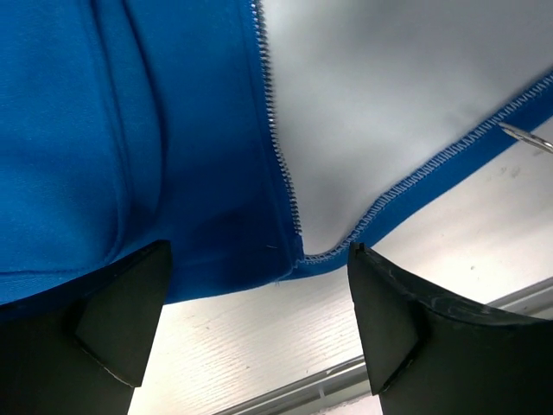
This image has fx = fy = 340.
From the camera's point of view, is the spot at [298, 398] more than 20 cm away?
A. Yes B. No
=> A
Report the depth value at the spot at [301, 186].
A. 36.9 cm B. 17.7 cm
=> B
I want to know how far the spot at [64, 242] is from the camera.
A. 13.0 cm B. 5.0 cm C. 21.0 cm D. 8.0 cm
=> A
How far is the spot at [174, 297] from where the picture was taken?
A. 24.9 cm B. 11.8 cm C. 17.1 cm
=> C
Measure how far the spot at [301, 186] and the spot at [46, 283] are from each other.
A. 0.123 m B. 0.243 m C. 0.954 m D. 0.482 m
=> A
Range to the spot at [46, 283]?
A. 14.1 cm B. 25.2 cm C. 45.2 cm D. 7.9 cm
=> A
